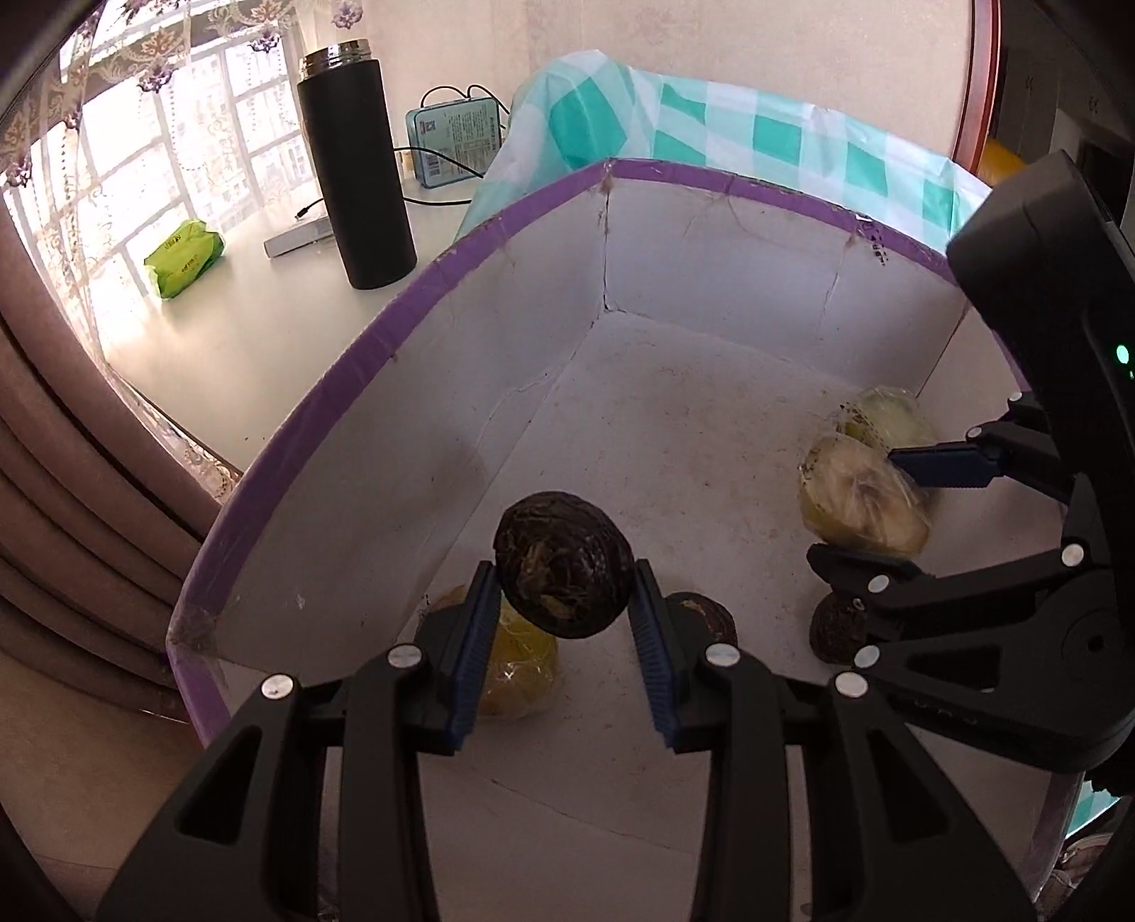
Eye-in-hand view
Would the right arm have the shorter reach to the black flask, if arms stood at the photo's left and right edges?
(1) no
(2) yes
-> (1) no
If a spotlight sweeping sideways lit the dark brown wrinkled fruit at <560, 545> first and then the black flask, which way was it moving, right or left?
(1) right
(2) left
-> (2) left
